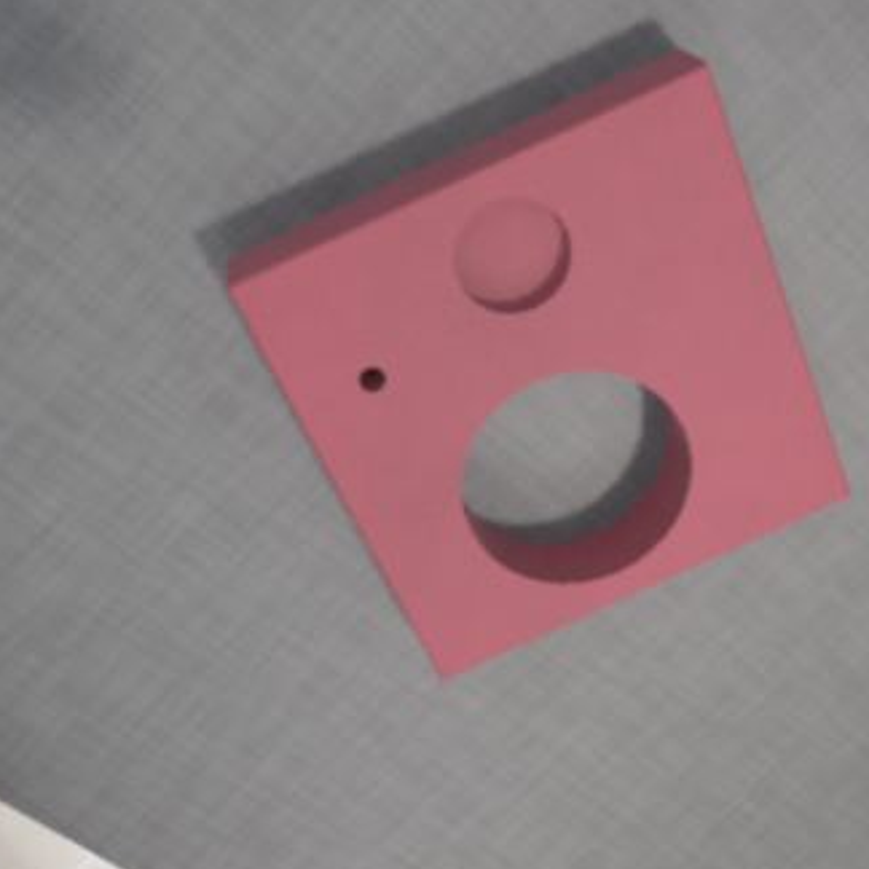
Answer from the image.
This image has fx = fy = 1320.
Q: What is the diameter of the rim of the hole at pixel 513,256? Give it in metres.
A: 0.019 m
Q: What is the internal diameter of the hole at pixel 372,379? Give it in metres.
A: 0.005 m
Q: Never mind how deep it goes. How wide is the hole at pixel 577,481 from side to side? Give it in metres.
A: 0.042 m
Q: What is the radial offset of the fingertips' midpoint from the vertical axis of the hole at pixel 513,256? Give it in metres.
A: 0.030 m
